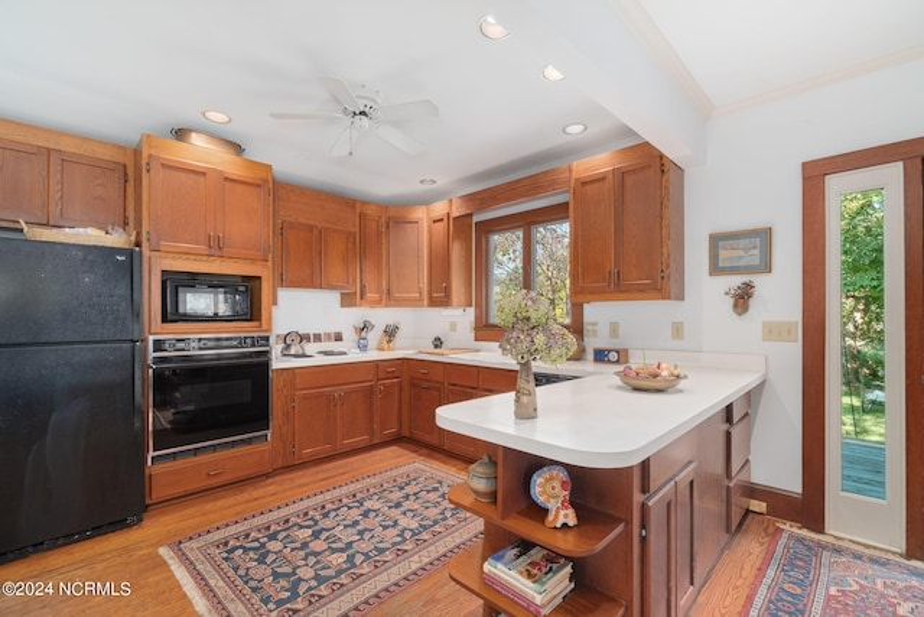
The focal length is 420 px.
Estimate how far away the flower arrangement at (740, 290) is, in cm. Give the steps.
Edges: (725, 295), (753, 280)
Real size ≈ 19.7 cm
Size in pixels = √((753 − 725)² + (295 − 280)²) = 32 px
Distance from the camera = focal length × real size ÷ size in pixels = 420 × 19.7 ÷ 32 = 258.6 cm
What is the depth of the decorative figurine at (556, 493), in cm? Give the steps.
Edges: (547, 465), (557, 528)
Real size ≈ 19.6 cm
Size in pixels = √((557 − 547)² + (528 − 465)²) = 64 px
Distance from the camera = focal length × real size ÷ size in pixels = 420 × 19.6 ÷ 64 = 128.6 cm
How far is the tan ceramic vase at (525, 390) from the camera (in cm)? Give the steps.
Edges: (525, 361), (525, 420)
Real size ≈ 19.7 cm
Size in pixels = 420 − 361 = 59 px
Distance from the camera = focal length × real size ÷ size in pixels = 420 × 19.7 ÷ 59 = 140.2 cm
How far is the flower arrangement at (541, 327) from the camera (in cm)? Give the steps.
Edges: (499, 343), (577, 343)
Real size ≈ 25.6 cm
Size in pixels = 577 − 499 = 78 px
Distance from the camera = focal length × real size ÷ size in pixels = 420 × 25.6 ÷ 78 = 137.8 cm
